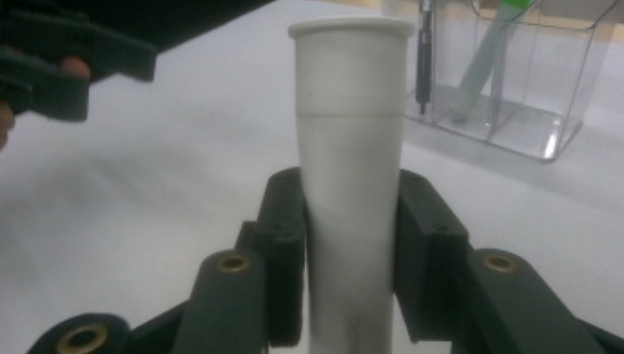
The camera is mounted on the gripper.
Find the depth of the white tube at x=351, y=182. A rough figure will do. It's roughly 7 centimeters from the lens.
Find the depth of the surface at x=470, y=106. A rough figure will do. It's roughly 26 centimeters from the lens.
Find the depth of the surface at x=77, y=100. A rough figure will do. It's roughly 18 centimeters from the lens.
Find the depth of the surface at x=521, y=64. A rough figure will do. It's roughly 22 centimeters from the lens.
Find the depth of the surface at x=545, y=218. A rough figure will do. It's roughly 22 centimeters from the lens.
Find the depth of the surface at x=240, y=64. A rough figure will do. It's roughly 44 centimeters from the lens.
